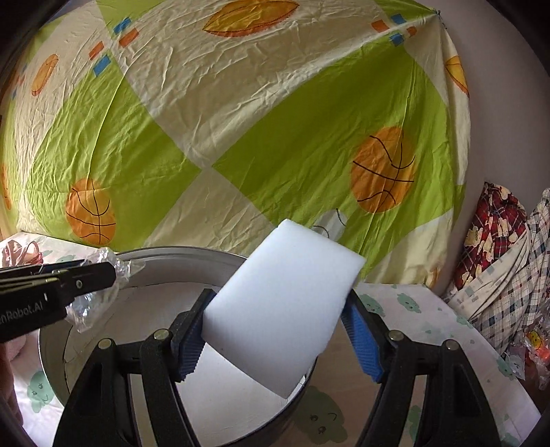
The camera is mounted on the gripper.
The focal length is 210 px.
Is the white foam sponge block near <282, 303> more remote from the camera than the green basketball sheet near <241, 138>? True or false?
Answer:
false
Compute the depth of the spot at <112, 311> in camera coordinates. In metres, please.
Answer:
0.191 m
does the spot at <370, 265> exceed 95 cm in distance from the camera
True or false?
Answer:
false
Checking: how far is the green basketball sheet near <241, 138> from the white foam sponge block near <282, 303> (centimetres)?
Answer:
26.3 cm
